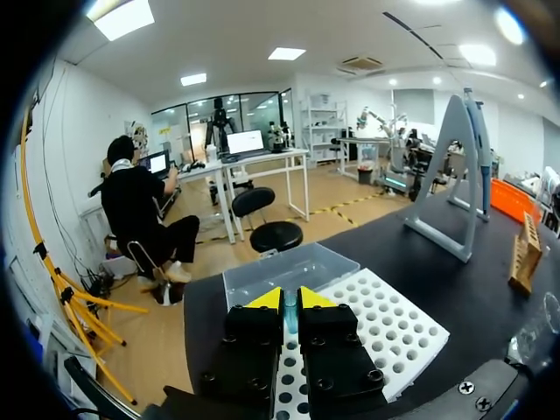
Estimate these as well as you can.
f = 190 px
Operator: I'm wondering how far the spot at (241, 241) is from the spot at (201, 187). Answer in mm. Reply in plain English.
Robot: Estimated: 2617 mm.
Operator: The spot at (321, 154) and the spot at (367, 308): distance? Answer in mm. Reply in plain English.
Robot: About 4734 mm, straight-line.
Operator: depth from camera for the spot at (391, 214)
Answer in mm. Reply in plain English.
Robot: 386 mm, roughly.
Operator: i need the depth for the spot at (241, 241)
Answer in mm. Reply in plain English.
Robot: Roughly 1757 mm from the viewpoint.
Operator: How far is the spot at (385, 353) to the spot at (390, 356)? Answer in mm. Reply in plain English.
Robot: approx 4 mm
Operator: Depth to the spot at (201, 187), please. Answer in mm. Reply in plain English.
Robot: 3729 mm or so.
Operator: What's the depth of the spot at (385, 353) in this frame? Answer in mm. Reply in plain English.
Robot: Approximately 86 mm.
